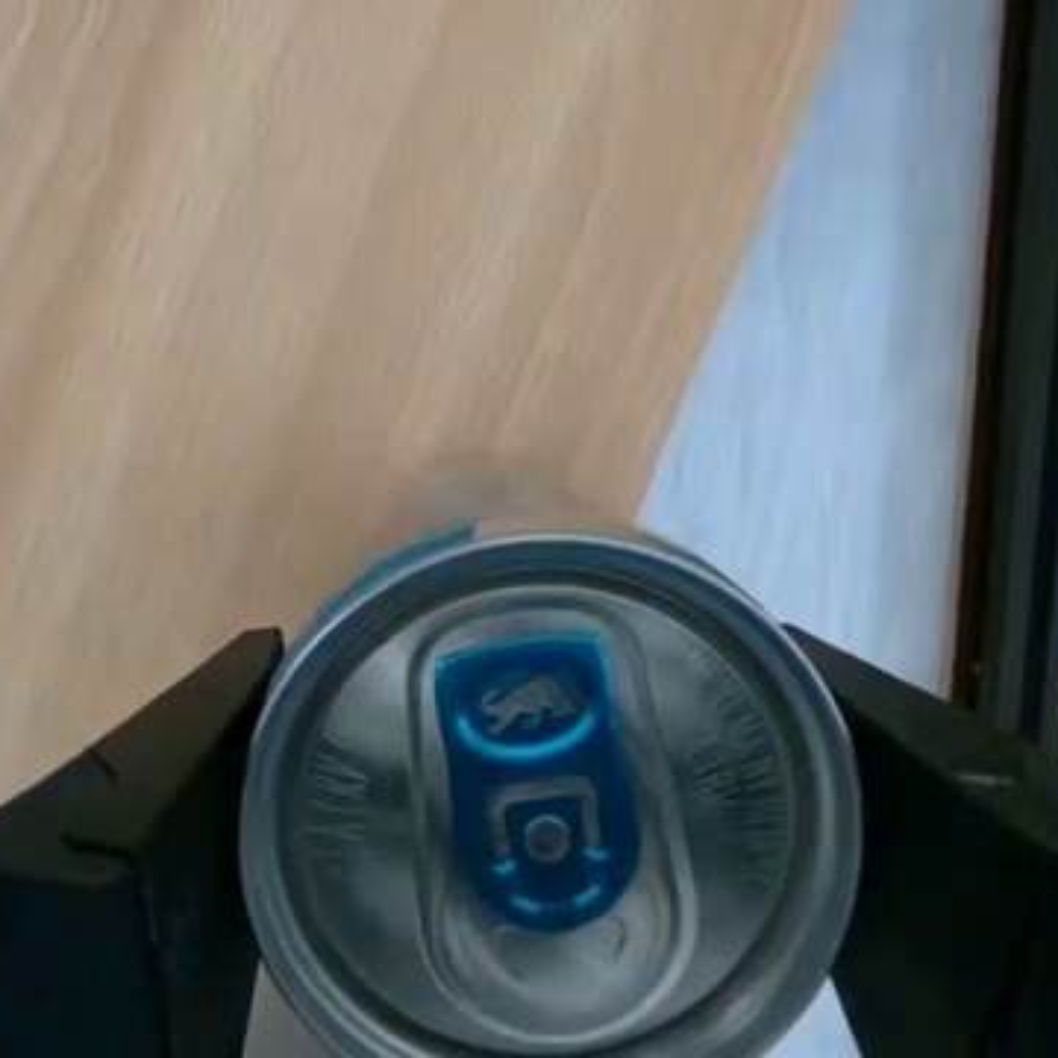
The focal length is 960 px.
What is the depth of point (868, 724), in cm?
8.0
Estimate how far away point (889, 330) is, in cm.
25.9
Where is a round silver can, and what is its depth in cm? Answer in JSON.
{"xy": [548, 833], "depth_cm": 7.7}
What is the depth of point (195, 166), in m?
0.201
